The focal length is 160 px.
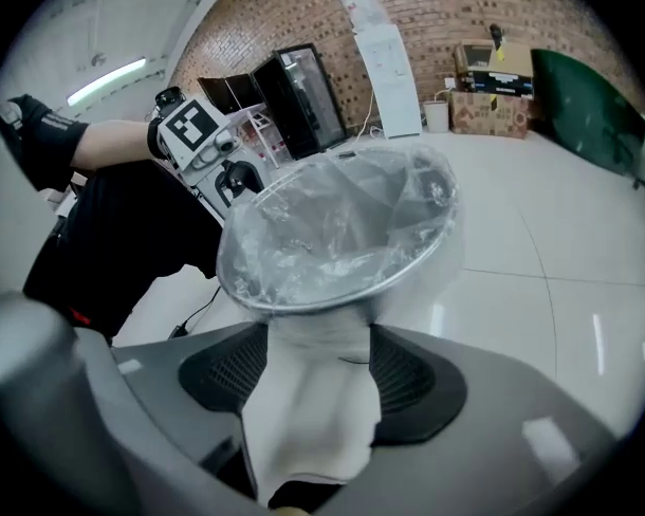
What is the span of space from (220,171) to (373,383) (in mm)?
456

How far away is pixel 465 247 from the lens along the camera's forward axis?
345 millimetres

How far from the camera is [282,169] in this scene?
4.916 ft

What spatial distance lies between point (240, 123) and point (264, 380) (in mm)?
2450

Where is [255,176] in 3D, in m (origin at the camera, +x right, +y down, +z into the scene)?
(-0.113, -0.137, 0.235)

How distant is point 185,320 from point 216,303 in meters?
0.203

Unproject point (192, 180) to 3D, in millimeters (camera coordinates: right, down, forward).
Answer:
(-187, -110, 176)

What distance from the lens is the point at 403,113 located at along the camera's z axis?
837 millimetres

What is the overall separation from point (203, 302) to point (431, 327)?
79.1 cm

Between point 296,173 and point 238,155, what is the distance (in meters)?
0.100

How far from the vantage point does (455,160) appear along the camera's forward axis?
1.911 ft

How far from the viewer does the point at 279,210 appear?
248 millimetres

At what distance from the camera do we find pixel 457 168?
1.767 feet

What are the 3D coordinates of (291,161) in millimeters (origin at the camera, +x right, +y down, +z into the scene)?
(-354, -1102, 1613)

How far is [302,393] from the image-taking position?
29.0 cm

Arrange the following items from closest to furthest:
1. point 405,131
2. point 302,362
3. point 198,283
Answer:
point 302,362 → point 198,283 → point 405,131

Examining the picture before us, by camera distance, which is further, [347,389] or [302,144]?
[302,144]

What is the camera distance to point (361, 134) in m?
1.381

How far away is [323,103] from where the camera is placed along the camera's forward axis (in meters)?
1.112

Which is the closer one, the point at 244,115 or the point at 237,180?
the point at 237,180

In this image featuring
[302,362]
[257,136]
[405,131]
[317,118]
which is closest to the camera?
[302,362]

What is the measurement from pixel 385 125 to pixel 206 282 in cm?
158.6
